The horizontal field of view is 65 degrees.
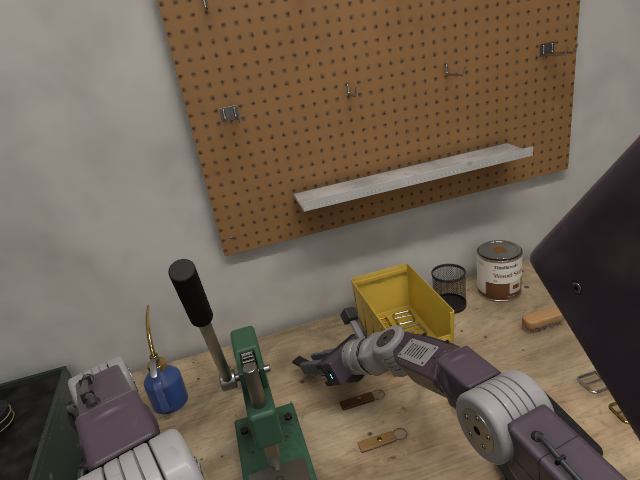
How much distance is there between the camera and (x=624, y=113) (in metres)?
1.293

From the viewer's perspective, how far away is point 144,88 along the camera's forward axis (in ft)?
3.179

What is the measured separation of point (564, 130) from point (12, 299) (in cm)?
133.6

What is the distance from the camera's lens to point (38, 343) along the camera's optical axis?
1113 mm

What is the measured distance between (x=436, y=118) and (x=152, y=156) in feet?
2.061

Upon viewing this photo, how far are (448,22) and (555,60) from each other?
0.296 m

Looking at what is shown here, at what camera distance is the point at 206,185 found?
1.053m

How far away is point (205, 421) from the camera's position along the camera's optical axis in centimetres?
102.2

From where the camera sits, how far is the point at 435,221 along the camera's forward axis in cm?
126.8

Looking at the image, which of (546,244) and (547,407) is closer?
(546,244)

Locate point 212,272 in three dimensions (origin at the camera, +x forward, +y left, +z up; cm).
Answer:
(115.8, 25.0, -7.6)

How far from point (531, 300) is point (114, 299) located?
98.8 centimetres

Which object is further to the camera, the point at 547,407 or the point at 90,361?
the point at 90,361

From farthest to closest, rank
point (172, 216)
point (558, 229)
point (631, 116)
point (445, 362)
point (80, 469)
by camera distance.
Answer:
1. point (631, 116)
2. point (172, 216)
3. point (445, 362)
4. point (80, 469)
5. point (558, 229)

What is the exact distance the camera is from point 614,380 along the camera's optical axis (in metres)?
0.128

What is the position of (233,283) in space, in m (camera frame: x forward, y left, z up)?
(1.184, 0.206, -0.103)

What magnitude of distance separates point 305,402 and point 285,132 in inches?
22.26

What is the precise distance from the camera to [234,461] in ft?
3.020

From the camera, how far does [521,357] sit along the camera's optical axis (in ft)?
3.451

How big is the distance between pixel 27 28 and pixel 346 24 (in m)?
0.587

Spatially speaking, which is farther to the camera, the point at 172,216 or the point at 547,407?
the point at 172,216

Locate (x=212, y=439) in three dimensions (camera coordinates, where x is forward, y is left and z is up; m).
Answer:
(0.976, 0.211, -0.391)

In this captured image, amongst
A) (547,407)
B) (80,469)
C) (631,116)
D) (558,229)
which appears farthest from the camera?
(631,116)
